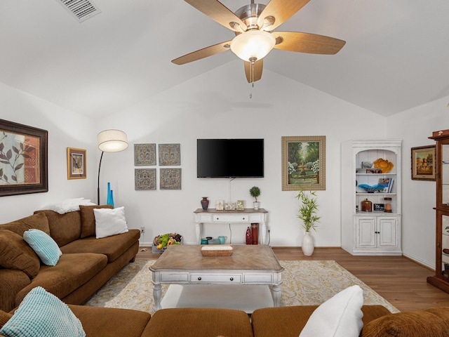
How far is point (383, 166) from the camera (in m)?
4.23
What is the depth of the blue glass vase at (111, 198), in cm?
433.2
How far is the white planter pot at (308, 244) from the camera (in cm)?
409.0
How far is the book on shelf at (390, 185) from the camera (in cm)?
419.1
